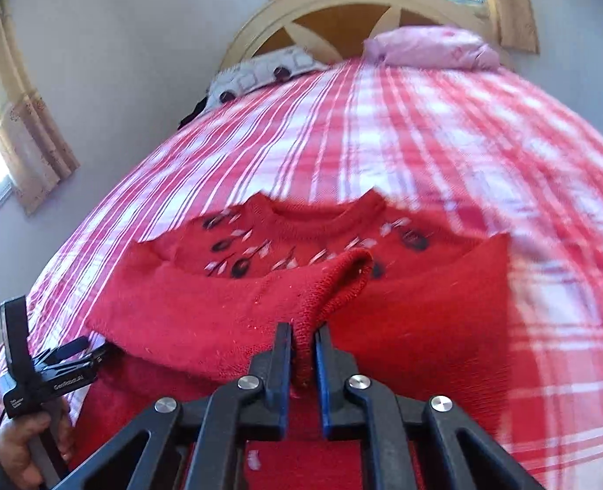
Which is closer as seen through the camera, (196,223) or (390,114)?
(196,223)

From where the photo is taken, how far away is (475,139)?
350mm

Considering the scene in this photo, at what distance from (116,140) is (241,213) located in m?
1.684

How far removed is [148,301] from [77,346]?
0.175 meters

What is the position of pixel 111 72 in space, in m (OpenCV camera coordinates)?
(-1.291, -1.215, 1.217)

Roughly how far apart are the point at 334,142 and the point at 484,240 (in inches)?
12.14

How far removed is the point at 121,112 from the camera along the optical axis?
1.381m

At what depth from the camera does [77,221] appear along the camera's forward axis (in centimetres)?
115.2

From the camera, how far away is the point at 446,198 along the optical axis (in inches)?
10.36

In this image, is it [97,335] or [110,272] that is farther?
[110,272]

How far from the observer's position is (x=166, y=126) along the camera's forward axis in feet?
5.905

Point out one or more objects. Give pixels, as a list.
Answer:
- sleeve (340,282)

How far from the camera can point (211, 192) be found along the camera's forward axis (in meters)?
0.411

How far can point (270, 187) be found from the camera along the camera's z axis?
37.4 centimetres

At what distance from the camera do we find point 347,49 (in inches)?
47.17

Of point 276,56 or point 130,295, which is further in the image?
point 276,56

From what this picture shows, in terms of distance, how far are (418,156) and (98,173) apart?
172.1cm

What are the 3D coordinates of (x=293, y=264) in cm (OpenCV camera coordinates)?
(-0.8, 1.8, 25.4)
